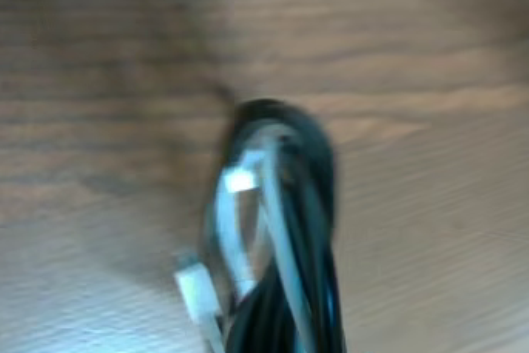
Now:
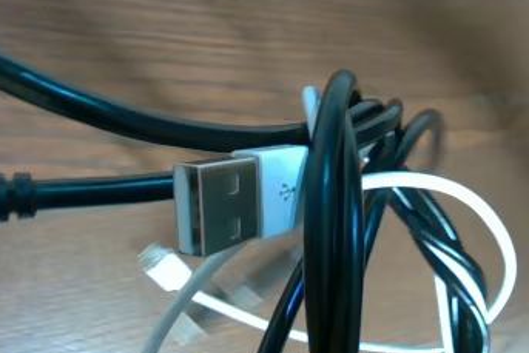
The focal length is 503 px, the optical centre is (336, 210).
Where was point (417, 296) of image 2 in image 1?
[463, 291]
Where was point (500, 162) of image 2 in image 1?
out of view
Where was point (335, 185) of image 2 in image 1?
moved
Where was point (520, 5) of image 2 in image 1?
out of view
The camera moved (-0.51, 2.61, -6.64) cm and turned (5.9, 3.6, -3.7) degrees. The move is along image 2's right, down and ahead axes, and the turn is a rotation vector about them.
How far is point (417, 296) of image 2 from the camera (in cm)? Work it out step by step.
In image 1: (463, 291)
Lens distortion: small
Corrected for the turn = (463, 291) rotated by (-5.9, -3.6, 3.7) degrees = (425, 351)
Shift in y = 351 - 296 = 55 px
Pixels from centre = 351 - 210 = 141 px
Depth = (focal length * move down - pixels from centre * move ahead) / shift = (503 * 2.61 - 141 * (-6.64)) / 55 = (1312.83 - (-936.24)) / 55 = 2249.07 / 55 = 40.9 cm
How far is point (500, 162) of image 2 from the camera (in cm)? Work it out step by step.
In image 1: out of view, so can't triangulate
Depth by eye ~ 47.3 cm
